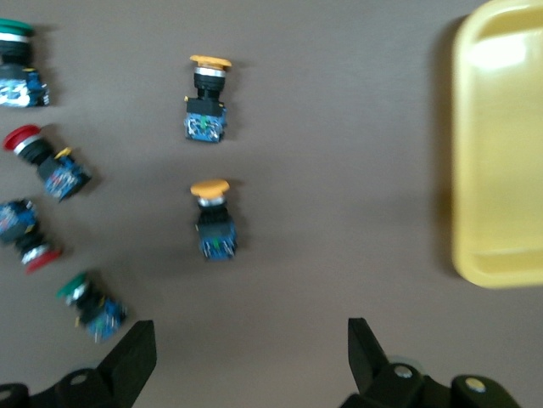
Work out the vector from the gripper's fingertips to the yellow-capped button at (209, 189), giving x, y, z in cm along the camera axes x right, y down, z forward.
-5.3, -7.6, 16.7
